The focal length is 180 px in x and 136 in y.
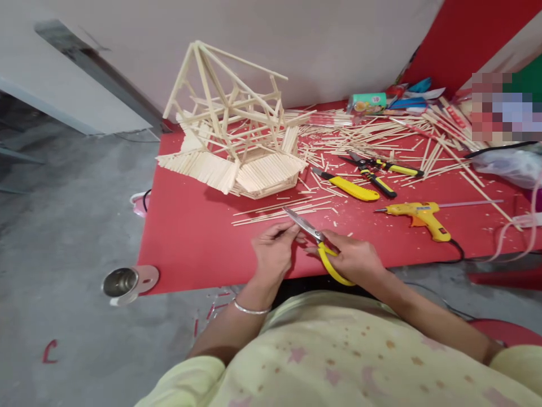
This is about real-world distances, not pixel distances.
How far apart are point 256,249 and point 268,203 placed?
17.1 cm

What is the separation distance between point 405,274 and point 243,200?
1.031 meters

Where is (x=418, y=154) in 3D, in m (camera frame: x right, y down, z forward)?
(0.379, -0.167, 0.415)

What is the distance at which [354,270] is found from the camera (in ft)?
0.860

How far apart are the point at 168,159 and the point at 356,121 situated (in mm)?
480

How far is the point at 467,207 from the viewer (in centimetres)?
34.4

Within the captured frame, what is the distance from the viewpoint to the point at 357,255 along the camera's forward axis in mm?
261

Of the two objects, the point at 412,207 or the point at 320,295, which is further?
the point at 320,295

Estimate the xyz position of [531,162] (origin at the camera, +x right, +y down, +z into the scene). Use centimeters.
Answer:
(52.0, -10.8, 29.9)

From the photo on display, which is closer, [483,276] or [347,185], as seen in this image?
[347,185]

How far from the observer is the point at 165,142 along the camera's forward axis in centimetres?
59.5

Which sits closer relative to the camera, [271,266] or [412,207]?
[271,266]

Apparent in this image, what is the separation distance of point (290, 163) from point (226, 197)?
0.791 ft

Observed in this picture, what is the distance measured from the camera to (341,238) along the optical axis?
0.947 ft

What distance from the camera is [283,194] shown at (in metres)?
0.436

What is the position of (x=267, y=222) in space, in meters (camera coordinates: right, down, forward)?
(-0.004, 0.059, 0.411)

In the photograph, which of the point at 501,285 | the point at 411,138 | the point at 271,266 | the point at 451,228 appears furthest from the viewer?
the point at 501,285

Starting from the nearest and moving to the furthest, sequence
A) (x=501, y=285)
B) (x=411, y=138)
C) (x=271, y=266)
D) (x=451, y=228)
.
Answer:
(x=271, y=266) → (x=451, y=228) → (x=411, y=138) → (x=501, y=285)

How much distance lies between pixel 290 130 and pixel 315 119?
0.740 ft

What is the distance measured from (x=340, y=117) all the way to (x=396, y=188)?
0.300 m

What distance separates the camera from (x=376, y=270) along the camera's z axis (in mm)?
260

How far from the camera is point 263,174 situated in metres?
0.298

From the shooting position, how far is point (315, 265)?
355 millimetres
